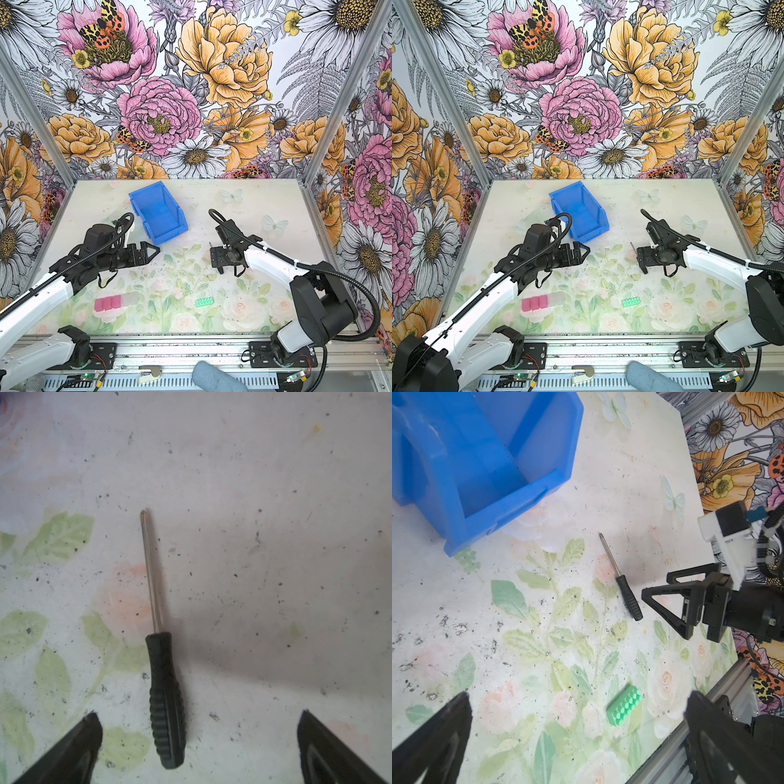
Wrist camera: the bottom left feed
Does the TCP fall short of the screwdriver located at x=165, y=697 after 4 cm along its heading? No
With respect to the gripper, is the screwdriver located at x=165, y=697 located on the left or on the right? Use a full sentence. With respect to the fingers, the screwdriver located at x=165, y=697 is located on the left.
